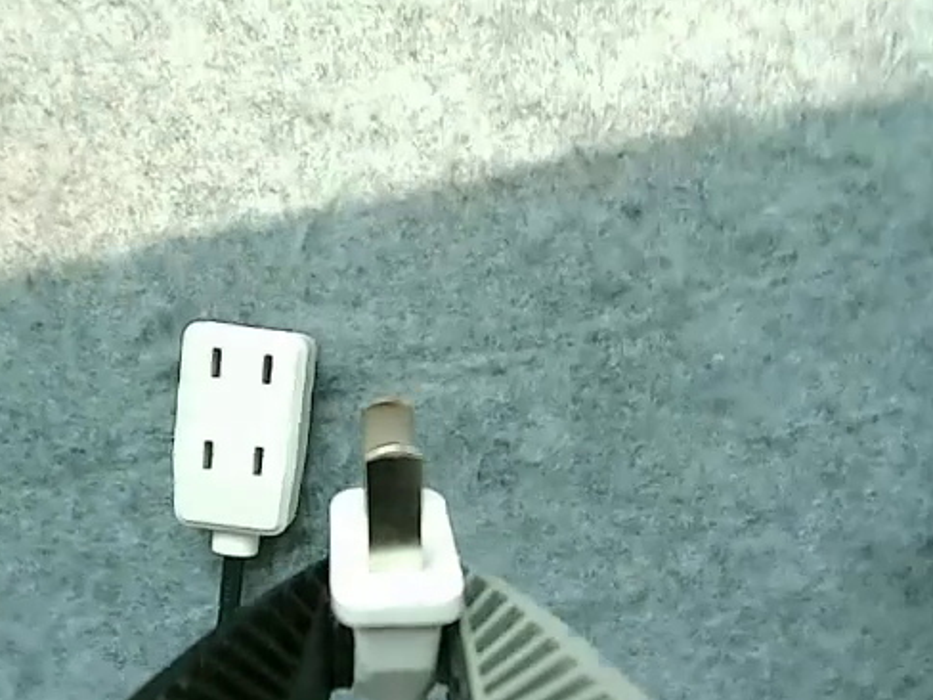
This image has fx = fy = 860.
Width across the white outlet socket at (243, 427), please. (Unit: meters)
approximately 0.031 m
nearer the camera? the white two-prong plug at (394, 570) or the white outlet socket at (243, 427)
the white two-prong plug
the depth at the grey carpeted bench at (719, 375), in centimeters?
approximately 23.4 cm
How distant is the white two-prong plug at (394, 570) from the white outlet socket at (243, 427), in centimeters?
approximately 10.1 cm
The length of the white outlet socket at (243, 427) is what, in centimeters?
approximately 5.9 cm
